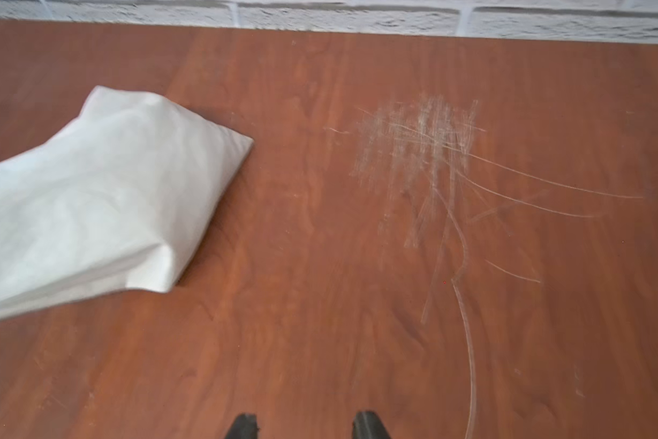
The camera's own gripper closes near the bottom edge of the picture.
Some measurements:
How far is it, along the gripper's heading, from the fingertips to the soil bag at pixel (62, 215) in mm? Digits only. 193
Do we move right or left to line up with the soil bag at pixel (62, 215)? left
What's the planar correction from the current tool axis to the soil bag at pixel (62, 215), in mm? left: 194; down: 28
